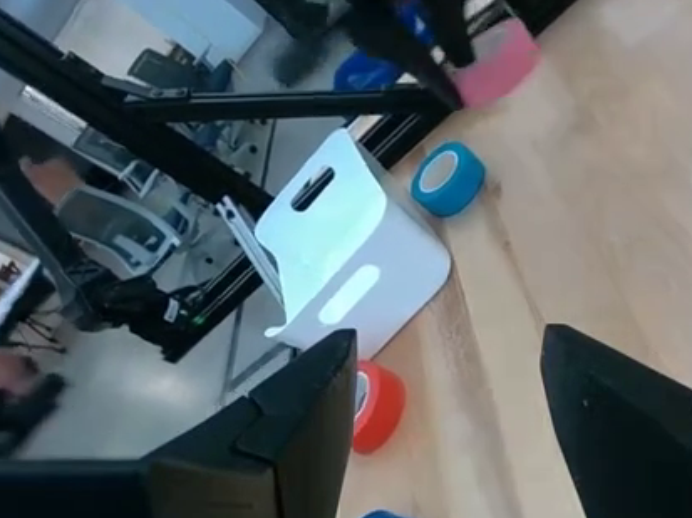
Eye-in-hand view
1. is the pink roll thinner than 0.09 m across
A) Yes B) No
A) Yes
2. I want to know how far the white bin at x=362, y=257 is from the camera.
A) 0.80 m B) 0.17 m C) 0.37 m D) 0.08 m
C) 0.37 m
